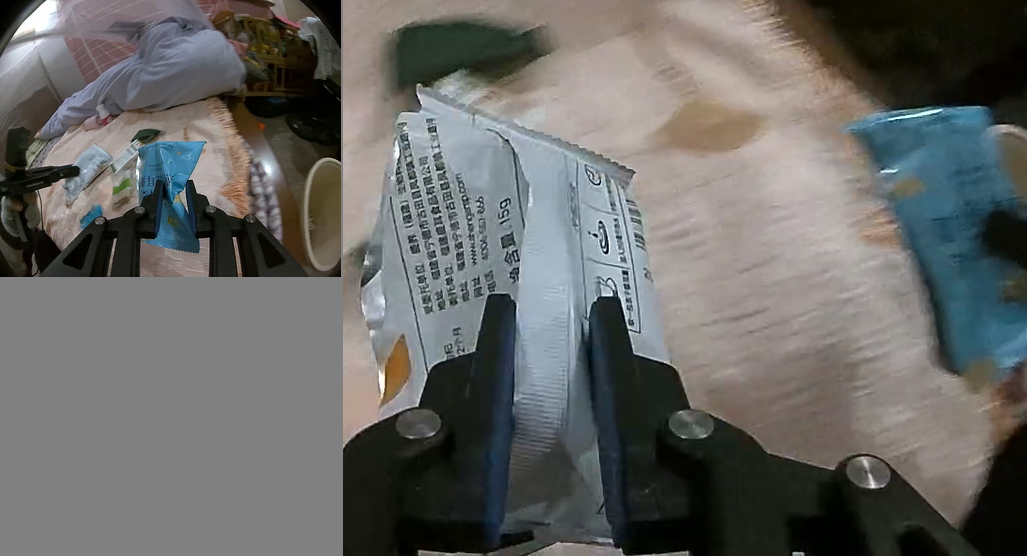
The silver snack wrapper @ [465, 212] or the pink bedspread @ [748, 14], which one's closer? the silver snack wrapper
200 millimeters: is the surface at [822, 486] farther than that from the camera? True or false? false
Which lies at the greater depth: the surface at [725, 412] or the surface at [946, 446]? the surface at [946, 446]
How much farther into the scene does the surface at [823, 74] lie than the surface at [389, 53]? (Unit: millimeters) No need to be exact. about 104 millimeters
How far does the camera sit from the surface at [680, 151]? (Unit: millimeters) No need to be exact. about 312 millimeters
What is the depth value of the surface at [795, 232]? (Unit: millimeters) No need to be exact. about 310 millimeters
